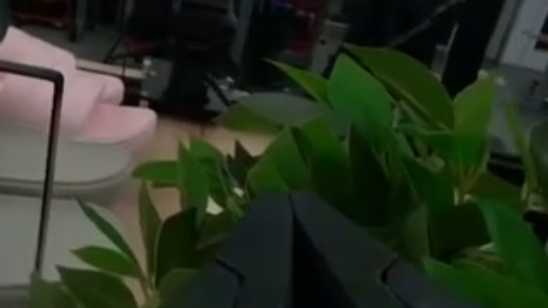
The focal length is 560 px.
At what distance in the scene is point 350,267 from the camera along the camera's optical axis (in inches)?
2.93

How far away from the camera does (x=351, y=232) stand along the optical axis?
8.5 centimetres

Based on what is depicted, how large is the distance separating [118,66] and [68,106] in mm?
426

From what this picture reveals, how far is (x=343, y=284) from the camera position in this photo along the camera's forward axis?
7.0cm

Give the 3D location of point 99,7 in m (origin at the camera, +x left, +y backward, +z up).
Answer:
(1.522, -4.713, 1.269)

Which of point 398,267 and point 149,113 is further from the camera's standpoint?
point 149,113

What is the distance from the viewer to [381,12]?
229.5 centimetres

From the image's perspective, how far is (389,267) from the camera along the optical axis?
0.075 metres

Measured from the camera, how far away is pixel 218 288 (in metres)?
0.067

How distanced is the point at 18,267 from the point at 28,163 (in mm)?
123

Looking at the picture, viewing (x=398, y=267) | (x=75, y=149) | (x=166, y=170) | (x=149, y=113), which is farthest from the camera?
(x=149, y=113)

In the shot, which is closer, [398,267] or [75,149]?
[398,267]

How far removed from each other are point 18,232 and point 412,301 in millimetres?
279

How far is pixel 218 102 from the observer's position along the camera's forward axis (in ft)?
2.520

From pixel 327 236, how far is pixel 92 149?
0.364m

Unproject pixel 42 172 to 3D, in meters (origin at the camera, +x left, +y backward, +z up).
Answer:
(0.157, -0.370, -0.012)

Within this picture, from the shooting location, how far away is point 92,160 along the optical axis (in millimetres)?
400

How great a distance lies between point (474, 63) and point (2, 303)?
0.681 metres

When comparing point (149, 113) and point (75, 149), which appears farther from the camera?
point (149, 113)

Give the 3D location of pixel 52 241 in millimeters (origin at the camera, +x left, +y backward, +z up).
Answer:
(118, -293, -46)

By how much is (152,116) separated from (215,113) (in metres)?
0.240

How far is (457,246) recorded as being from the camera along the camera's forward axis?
0.522 ft

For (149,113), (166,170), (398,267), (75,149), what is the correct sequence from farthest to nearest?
(149,113), (75,149), (166,170), (398,267)
